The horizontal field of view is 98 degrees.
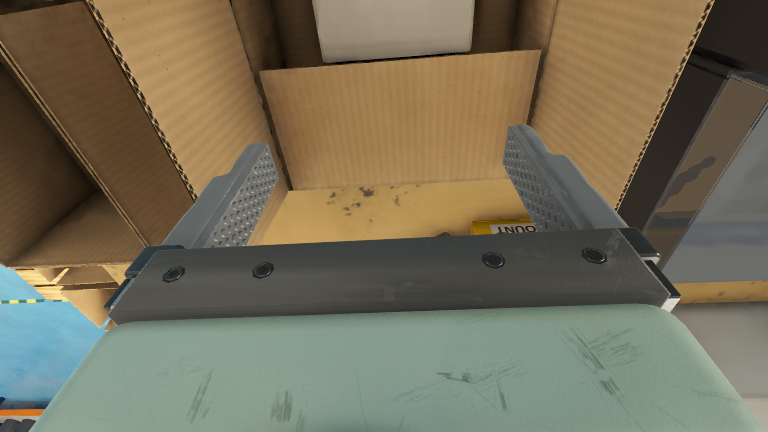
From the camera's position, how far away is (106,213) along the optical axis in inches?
18.30

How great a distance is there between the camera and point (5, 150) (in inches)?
15.74

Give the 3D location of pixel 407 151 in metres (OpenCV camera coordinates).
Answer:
(0.025, -0.068, 0.353)

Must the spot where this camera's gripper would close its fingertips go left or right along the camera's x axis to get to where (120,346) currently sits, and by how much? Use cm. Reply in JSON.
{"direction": "left", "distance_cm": 5.0}

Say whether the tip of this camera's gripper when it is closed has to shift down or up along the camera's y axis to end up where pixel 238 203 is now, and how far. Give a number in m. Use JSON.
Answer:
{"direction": "down", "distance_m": 0.026}

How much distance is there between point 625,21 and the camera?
201 millimetres

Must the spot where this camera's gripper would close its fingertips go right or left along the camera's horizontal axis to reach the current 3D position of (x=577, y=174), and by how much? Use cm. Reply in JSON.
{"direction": "right", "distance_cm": 6.6}

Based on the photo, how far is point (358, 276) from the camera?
71mm

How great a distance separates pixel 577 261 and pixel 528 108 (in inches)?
11.60

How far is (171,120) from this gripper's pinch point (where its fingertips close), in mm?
142

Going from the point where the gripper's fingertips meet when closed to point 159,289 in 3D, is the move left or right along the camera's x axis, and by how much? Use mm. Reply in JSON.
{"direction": "left", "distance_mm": 50}

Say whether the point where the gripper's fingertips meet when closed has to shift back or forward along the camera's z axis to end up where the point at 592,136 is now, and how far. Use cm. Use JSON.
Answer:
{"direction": "forward", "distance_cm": 8.1}

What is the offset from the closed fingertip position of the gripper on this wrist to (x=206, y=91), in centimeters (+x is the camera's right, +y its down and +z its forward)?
(-12.8, -5.9, 7.8)

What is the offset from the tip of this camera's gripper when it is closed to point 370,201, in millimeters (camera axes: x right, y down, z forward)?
(-23, 8, 365)

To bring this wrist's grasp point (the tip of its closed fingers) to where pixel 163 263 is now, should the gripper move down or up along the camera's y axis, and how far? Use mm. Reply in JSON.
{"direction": "down", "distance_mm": 42}

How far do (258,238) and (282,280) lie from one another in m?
0.260

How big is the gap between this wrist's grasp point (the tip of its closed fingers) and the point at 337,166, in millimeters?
214

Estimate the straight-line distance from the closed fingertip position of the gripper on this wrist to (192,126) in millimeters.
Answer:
148

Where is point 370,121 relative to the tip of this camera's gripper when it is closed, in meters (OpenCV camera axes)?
(-0.015, -0.064, 0.172)

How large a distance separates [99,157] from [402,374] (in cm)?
38.2
